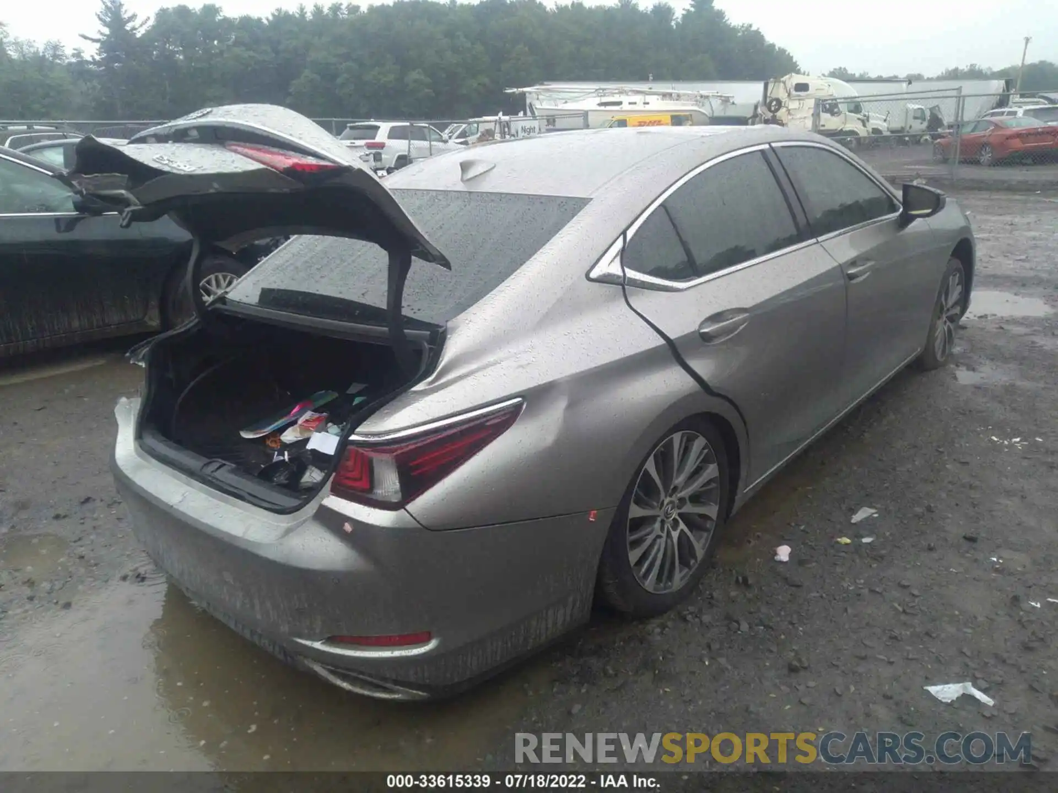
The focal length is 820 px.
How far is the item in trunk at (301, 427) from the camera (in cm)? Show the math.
Edges: (286, 443), (321, 413)
Physical size ≈ 17.6 cm
Size in pixels = √((321 − 286)² + (443 − 413)²) = 46 px
Distance = focal length × physical size / size in pixels = 820 × 17.6 / 46 = 313.7 cm
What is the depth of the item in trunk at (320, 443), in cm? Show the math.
Edges: (309, 438), (337, 446)
Physical size ≈ 9.8 cm
Size in pixels = √((337 − 309)² + (446 − 438)²) = 29 px
Distance = focal length × physical size / size in pixels = 820 × 9.8 / 29 = 277.1 cm
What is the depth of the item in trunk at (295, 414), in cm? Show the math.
Edges: (244, 438), (337, 392)
Physical size ≈ 41.6 cm
Size in pixels = √((337 − 244)² + (438 − 392)²) = 104 px
Distance = focal length × physical size / size in pixels = 820 × 41.6 / 104 = 328.0 cm
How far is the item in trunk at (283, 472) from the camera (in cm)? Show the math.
Edges: (258, 472), (308, 469)
Physical size ≈ 17.6 cm
Size in pixels = √((308 − 258)² + (472 − 469)²) = 50 px
Distance = focal length × physical size / size in pixels = 820 × 17.6 / 50 = 288.6 cm
